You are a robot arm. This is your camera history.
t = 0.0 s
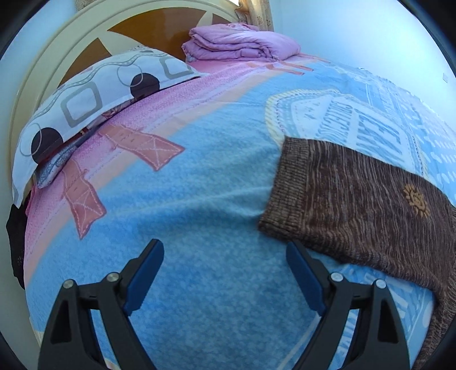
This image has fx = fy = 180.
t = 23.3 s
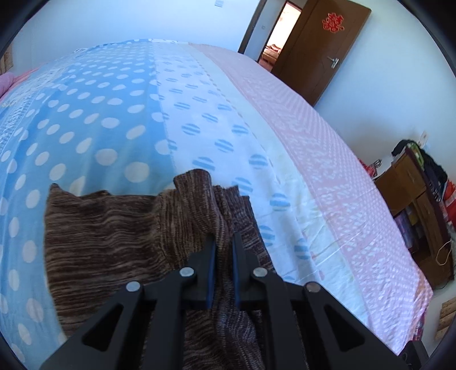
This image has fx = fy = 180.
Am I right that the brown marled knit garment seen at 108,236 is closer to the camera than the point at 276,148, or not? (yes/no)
Yes.
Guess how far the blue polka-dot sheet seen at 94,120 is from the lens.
0.222 m.
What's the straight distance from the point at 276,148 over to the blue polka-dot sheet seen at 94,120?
0.338 m.
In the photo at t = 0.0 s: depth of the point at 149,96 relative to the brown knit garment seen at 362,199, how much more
0.228 m.
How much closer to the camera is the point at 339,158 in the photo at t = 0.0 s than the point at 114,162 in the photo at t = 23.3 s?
0.027 m.
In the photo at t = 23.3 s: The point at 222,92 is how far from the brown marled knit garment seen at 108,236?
0.388 m.
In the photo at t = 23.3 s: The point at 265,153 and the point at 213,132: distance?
0.095 m.
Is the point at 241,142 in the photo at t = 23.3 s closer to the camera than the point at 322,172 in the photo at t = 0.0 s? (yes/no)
No.
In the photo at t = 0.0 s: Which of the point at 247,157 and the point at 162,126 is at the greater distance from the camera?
The point at 162,126.
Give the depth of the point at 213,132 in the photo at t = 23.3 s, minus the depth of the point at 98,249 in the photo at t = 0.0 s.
0.146 m.
